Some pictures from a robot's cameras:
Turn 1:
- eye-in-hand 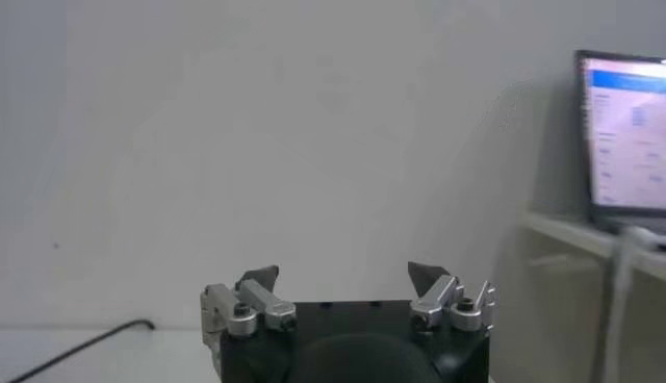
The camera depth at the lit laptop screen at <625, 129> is 19 inches.
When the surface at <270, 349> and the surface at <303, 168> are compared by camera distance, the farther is the surface at <303, 168>.
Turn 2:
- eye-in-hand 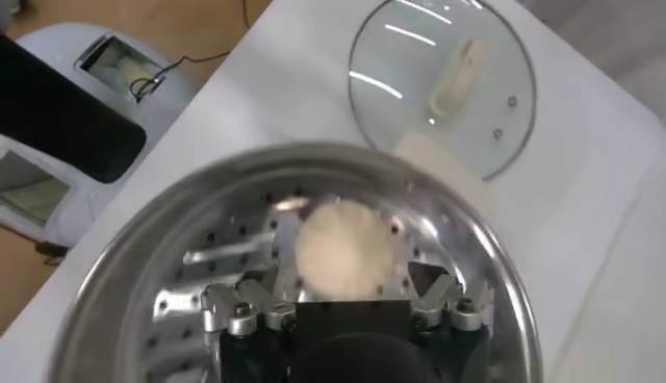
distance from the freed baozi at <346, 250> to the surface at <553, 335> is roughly 15 inches
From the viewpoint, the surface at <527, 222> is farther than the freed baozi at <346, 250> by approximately 9 inches.
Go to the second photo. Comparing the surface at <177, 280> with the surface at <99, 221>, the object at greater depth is the surface at <99, 221>.
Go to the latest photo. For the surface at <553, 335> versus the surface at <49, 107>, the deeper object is the surface at <49, 107>.
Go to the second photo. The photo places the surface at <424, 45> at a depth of 19 inches.
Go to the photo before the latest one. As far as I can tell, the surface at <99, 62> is 18 inches from the camera.
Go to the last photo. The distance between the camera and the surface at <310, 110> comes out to 18 inches.
